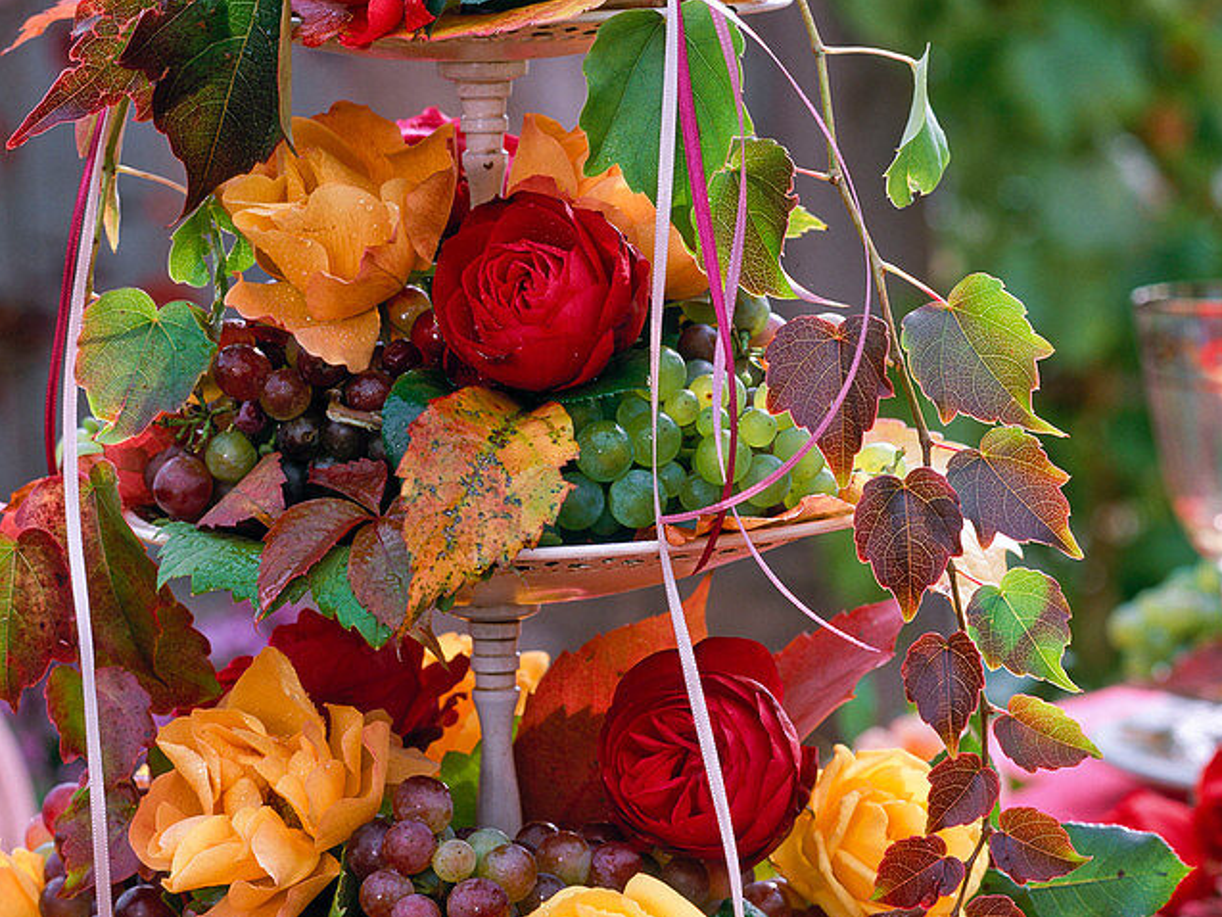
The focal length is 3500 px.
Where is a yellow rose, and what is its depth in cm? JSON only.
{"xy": [259, 797], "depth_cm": 110.4}
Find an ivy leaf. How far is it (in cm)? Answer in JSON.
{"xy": [219, 45], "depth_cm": 109.1}
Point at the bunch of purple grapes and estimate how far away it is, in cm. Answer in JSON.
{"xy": [449, 904], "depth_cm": 108.0}
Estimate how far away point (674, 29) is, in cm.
105.5
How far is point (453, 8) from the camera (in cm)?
111.1
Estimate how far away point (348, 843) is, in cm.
111.5
